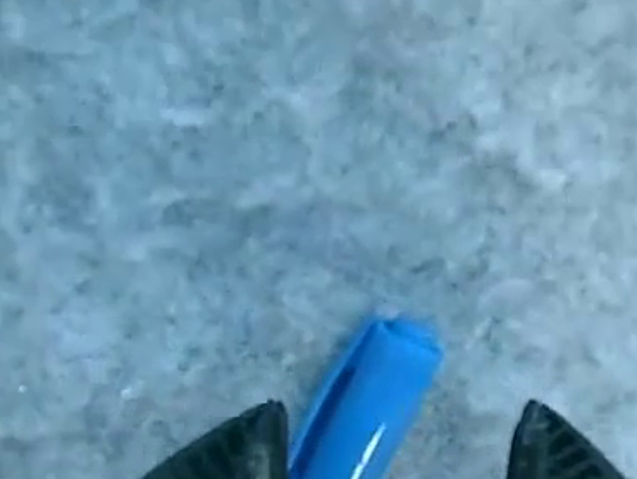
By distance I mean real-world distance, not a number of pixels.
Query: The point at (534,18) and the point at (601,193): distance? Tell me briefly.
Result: The distance is about 2.9 cm.
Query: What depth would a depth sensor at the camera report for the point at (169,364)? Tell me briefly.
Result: Approximately 13.0 cm.
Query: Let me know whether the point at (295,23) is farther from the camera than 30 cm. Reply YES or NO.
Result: NO.
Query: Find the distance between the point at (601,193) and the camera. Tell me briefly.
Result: Estimated at 12.4 cm.
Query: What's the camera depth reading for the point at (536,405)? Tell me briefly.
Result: Its depth is about 12.6 cm.
